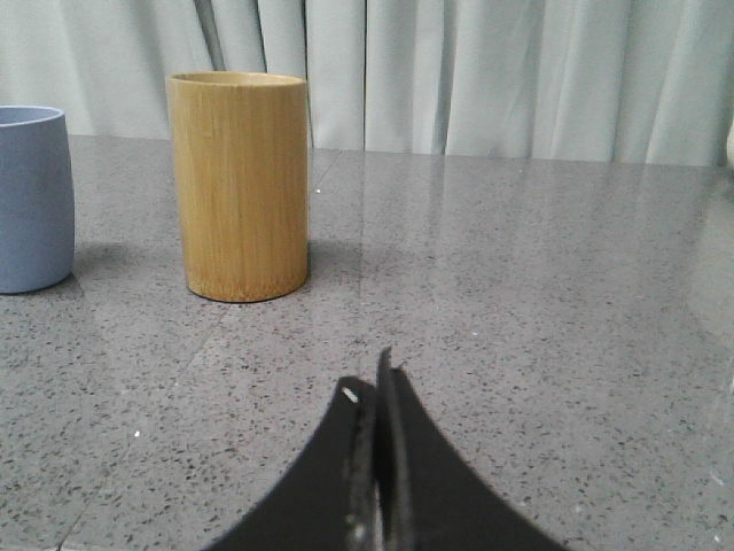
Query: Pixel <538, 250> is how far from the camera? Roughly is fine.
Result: about 0.45 m
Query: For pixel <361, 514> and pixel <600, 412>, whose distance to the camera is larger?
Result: pixel <600, 412>
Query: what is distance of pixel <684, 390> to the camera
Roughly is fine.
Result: about 0.28 m
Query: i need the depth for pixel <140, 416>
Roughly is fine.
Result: about 0.25 m
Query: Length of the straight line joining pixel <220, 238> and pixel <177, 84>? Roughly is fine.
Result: about 0.09 m
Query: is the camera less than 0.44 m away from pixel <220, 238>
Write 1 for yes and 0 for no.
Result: 1
